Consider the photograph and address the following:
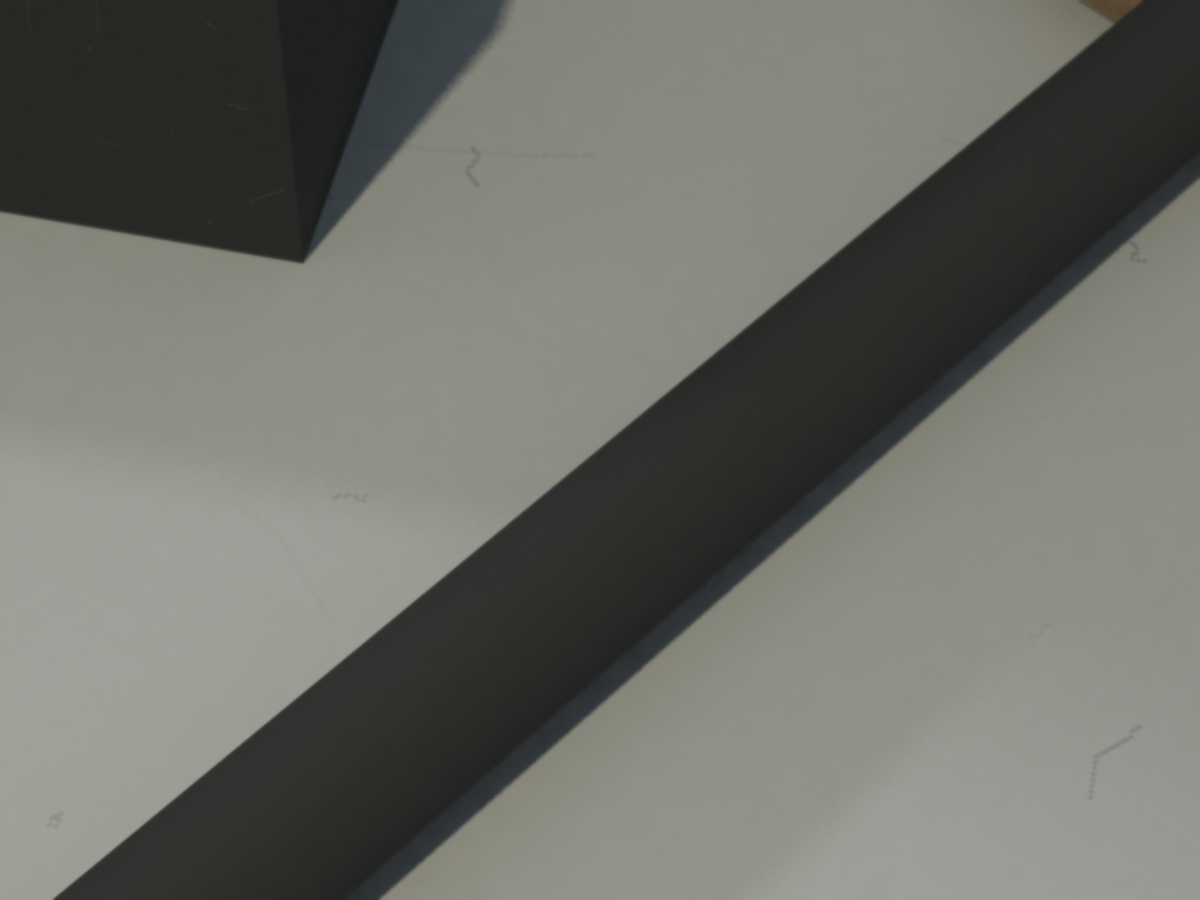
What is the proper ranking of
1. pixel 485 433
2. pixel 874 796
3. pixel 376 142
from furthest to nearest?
1. pixel 376 142
2. pixel 485 433
3. pixel 874 796

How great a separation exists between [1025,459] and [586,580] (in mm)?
82

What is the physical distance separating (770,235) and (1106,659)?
0.307ft

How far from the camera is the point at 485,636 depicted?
0.408m

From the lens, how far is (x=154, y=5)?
441 mm

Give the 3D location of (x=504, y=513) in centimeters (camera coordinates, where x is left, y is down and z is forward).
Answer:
(1.4, 1.0, 45.1)

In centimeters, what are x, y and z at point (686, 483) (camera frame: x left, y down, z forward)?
(-1.2, 0.5, 42.5)

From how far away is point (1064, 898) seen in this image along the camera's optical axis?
1.354 ft

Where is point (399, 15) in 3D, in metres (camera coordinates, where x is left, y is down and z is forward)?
(0.034, -0.075, 0.515)

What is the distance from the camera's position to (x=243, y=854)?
38.7 centimetres

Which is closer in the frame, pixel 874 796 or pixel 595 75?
pixel 874 796

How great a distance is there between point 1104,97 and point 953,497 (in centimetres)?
6.9

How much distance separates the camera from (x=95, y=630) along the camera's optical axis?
438mm

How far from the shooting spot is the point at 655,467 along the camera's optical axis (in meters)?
0.425

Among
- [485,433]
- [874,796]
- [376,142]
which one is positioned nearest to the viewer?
[874,796]

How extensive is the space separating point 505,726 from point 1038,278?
0.116m

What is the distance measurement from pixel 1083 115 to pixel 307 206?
12.3 centimetres

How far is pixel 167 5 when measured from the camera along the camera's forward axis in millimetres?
440

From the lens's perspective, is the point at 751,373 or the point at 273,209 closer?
the point at 751,373

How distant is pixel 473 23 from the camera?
1.687 ft

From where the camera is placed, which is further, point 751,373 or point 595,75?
point 595,75

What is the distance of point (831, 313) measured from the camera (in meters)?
0.443

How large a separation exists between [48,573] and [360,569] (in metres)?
0.046
